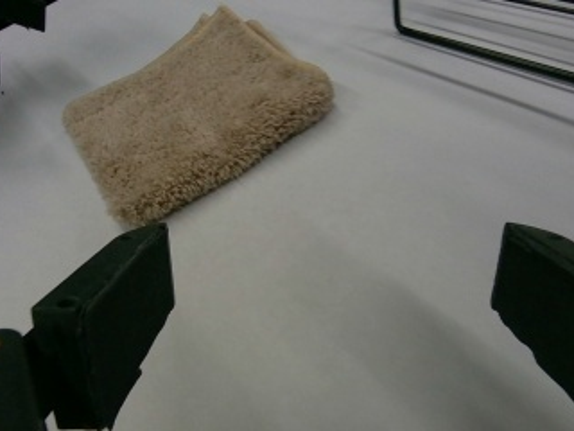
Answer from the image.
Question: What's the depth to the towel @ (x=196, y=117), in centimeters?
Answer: Approximately 21.1 centimeters.

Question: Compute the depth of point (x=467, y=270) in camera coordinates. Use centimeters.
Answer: Depth: 14.1 centimeters.

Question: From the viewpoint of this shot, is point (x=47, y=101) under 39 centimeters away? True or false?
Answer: True.

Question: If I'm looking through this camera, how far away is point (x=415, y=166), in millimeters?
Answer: Around 175 millimeters.

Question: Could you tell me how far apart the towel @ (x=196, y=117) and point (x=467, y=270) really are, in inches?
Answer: 6.0 inches

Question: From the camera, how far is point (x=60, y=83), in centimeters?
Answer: Close to 30.9 centimeters.

